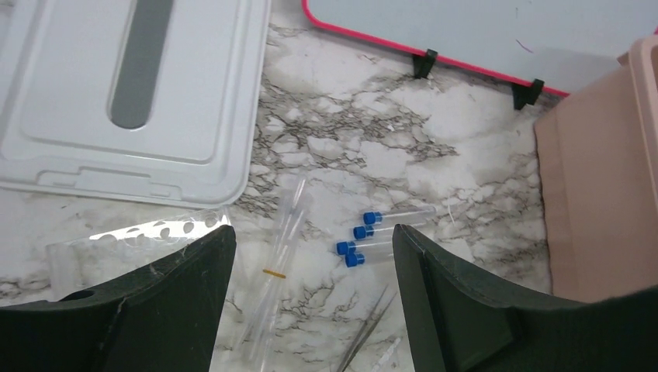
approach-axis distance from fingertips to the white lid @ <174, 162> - 5 in.
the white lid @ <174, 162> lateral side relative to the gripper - Left.
